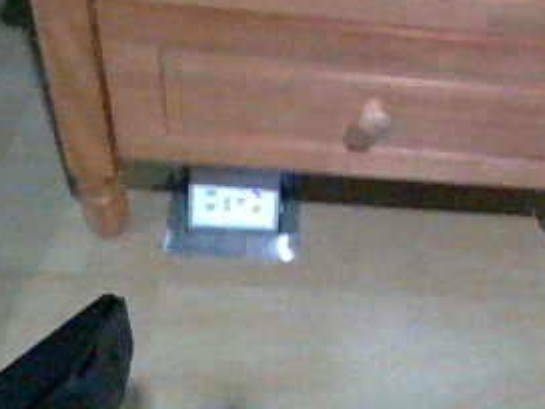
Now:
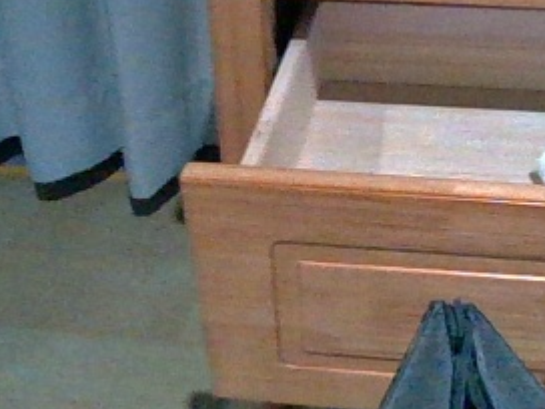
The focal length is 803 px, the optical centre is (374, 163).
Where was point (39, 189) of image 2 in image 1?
out of view
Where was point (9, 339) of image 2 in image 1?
out of view
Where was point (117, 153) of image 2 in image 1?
out of view
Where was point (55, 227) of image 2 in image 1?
out of view
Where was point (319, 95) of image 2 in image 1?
out of view
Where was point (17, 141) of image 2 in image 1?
out of view
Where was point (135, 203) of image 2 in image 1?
out of view
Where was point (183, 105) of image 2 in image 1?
out of view
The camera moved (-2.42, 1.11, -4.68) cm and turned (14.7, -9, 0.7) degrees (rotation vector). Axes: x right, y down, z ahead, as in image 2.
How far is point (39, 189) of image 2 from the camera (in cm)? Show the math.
In image 1: out of view, so can't triangulate
Depth by eye: about 99.6 cm
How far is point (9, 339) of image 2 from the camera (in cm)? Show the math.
In image 1: out of view, so can't triangulate
Depth by eye: about 79.2 cm
